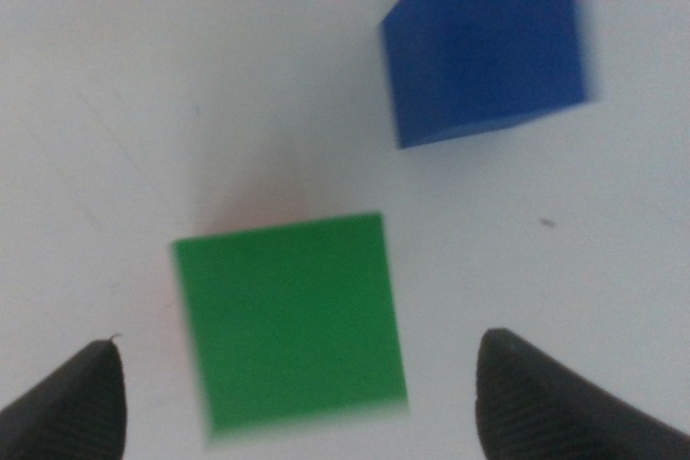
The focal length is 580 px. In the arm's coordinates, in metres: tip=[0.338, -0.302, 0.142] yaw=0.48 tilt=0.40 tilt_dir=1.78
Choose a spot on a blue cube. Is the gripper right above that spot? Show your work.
Blue cube: at (483, 64)
Going straight down, the gripper lands at: (291, 349)
Gap right in the picture ~ 0.070 m
Gap up in the picture ~ 0.080 m
Picture right, in the arm's axes = (cos(yaw), sin(yaw)) = (cos(0.48), sin(0.48)) = (0.887, 0.462)
Picture up, in the arm's axes = (-sin(yaw), cos(yaw)) = (-0.462, 0.887)
Move = gap right * picture right + gap up * picture up = 0.070 * (0.887, 0.462) + 0.080 * (-0.462, 0.887) = (0.025, 0.103) m
New position = tip + move = (0.338, -0.302) + (0.025, 0.103) = (0.363, -0.199) m
Distance to move = sqrt(0.025**2 + 0.103**2) = 0.106 m
Lined up (within 0.02 m)? 0.106 >= 0.02, so no
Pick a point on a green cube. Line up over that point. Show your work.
Green cube: at (291, 318)
Going straight down, the gripper lands at: (291, 349)
Gap right in the picture ~ 0.001 m
Gap up in the picture ~ 0.008 m
Picture right, in the arm's axes = (cos(yaw), sin(yaw)) = (cos(0.48), sin(0.48)) = (0.887, 0.462)
Picture up, in the arm's axes = (-sin(yaw), cos(yaw)) = (-0.462, 0.887)
Move = gap right * picture right + gap up * picture up = 0.001 * (0.887, 0.462) + 0.008 * (-0.462, 0.887) = (-0.003, 0.008) m
New position = tip + move = (0.338, -0.302) + (-0.003, 0.008) = (0.335, -0.294) m
Distance to move = sqrt((-0.003)**2 + 0.008**2) = 0.009 m
Lined up before the move (within 0.02 m)? 0.009 < 0.02, so yes
